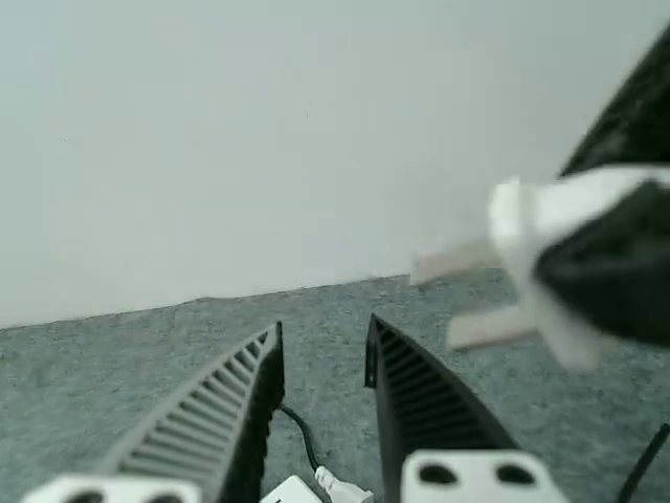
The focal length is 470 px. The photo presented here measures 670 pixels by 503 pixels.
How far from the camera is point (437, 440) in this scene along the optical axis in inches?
3.40

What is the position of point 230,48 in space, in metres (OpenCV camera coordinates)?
(-0.088, -0.173, 0.401)

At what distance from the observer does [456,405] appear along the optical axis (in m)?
0.094

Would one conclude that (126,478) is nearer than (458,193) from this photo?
Yes

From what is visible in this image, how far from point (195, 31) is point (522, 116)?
1.002 ft

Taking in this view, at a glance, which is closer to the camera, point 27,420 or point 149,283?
point 27,420

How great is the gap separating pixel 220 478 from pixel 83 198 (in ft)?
1.438

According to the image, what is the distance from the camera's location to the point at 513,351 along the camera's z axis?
37.3 cm

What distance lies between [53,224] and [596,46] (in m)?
0.528

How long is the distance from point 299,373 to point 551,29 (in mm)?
365

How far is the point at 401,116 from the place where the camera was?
0.445 metres

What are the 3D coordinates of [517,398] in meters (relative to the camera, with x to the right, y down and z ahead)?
(0.127, 0.101, 0.331)

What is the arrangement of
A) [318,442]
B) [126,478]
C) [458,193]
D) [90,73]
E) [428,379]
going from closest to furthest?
[126,478]
[428,379]
[318,442]
[90,73]
[458,193]

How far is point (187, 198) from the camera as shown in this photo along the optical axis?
0.460 meters

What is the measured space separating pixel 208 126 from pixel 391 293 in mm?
235

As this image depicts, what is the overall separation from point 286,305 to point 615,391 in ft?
0.949

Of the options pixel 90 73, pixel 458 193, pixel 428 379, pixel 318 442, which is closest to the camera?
pixel 428 379

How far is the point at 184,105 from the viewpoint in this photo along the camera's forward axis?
41.8 centimetres

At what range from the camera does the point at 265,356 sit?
11.0cm

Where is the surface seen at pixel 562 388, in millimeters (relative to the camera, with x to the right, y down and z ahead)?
(160, 95, 335)

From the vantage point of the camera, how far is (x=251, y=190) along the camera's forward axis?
0.464 metres

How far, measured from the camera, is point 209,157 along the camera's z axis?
443mm

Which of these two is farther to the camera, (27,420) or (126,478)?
(27,420)
